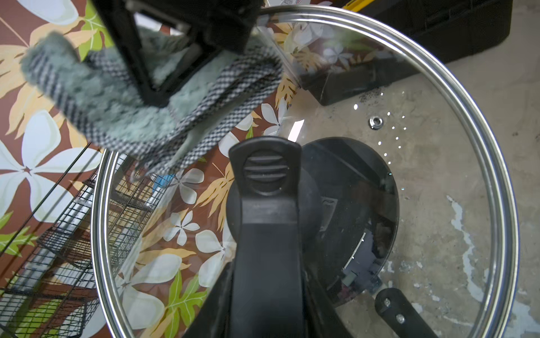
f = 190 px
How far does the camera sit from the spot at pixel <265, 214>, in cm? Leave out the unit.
9.2
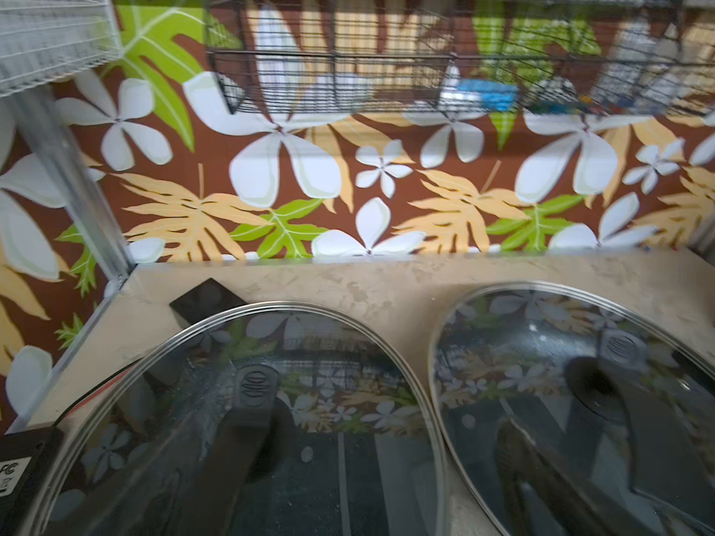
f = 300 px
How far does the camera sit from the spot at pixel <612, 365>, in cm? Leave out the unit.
26.6
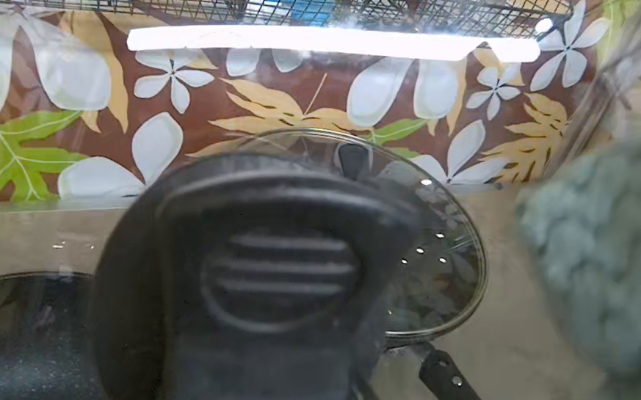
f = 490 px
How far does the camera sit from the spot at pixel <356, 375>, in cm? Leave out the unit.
8.5
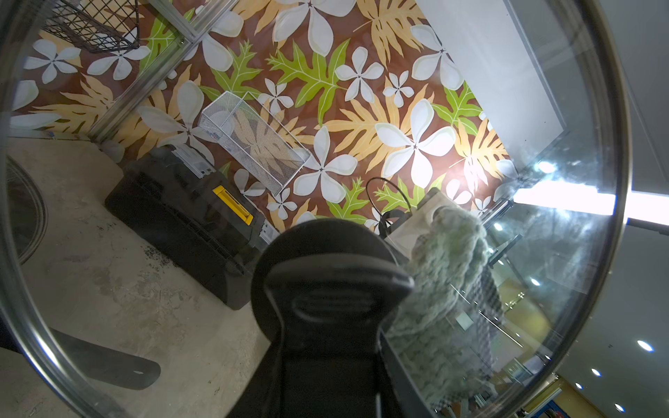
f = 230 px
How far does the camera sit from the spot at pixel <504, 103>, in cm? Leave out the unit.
79.1
